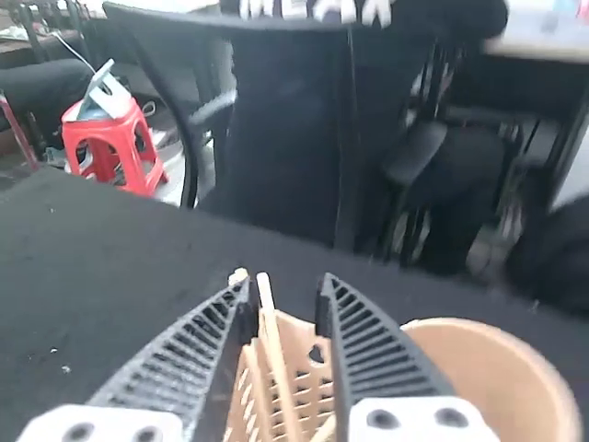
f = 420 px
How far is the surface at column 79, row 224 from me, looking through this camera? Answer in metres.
I'd say 0.519 metres.
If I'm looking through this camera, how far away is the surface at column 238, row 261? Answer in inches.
Somewhere near 18.0 inches.
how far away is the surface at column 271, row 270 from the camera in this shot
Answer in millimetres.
I'd say 445 millimetres.
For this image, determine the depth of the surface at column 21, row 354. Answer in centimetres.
The camera is 38.3 centimetres from the surface at column 21, row 354.
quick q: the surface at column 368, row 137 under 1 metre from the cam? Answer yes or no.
Yes.
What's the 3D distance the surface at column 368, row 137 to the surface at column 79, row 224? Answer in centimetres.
Roughly 43.9 centimetres.
